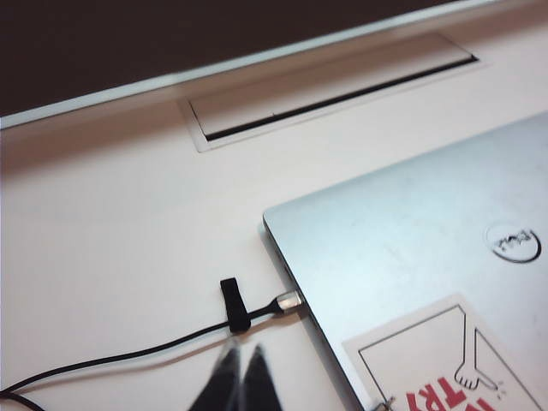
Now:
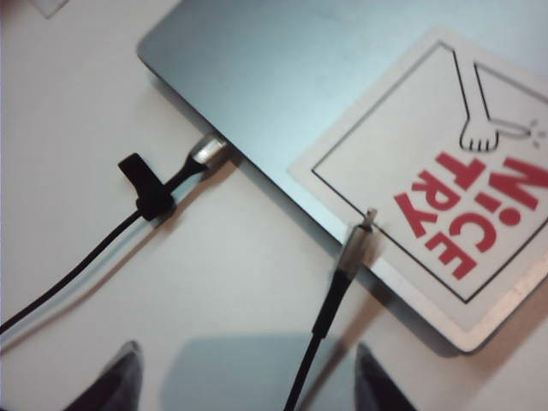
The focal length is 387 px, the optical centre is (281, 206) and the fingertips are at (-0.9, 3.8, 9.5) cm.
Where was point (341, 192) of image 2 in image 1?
[373, 374]
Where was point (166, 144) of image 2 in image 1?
[256, 280]
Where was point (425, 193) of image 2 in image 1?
[426, 400]
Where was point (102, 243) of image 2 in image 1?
[192, 335]
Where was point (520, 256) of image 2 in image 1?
out of view
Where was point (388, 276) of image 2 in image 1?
out of view
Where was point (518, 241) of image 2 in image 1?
out of view
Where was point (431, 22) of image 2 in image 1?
[456, 288]
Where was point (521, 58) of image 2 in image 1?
[504, 338]
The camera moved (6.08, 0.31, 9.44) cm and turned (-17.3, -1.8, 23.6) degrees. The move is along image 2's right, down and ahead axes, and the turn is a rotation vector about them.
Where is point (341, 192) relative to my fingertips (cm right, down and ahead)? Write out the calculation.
Match in image 1: (373, 374)
Lens distortion: small
With the camera's turn undone = (373, 374) rotated by (17.3, 1.8, -23.6) degrees = (413, 203)
Disparity in x = 413 - 341 = 72 px
Pixels from centre = 413 - 281 = 132 px
Depth = (focal length * move right - pixels from centre * move ahead) / disparity = (387 * 6.08 - 132 * 9.44) / 72 = (2352.96 - 1246.08) / 72 = 1106.88 / 72 = 15.4 cm
Right of the camera = (x - centre x) * depth / focal length = (341 - 281) * 15.4 / 387 = 2.4 cm
Down from the camera = (y - centre y) * depth / focal length = (192 - 206) * 15.4 / 387 = -0.6 cm
From the fingertips = (right, down, depth) - fingertips = (2.4, -0.6, 15.4) - (-0.9, 3.8, 9.5) = (3.3, -4.4, 5.9) cm
Between the fingers? no
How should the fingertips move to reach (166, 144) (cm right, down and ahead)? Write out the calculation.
Match in image 1: (256, 280)
Lens distortion: small
With the camera's turn undone = (256, 280) rotated by (17.3, 1.8, -23.6) degrees = (276, 167)
Disparity in x = 276 - 166 = 110 px
Pixels from centre = 276 - 281 = -5 px
Depth = (focal length * move right - pixels from centre * move ahead) / disparity = (387 * 6.08 - (-5) * 9.44) / 110 = (2352.96 - (-47.2)) / 110 = 2400.16 / 110 = 21.8 cm
Right of the camera = (x - centre x) * depth / focal length = (166 - 281) * 21.8 / 387 = -6.5 cm
Down from the camera = (y - centre y) * depth / focal length = (144 - 206) * 21.8 / 387 = -3.5 cm
From the fingertips = (right, down, depth) - fingertips = (-6.5, -3.5, 21.8) - (-0.9, 3.8, 9.5) = (-5.6, -7.3, 12.3) cm
Between the fingers? no
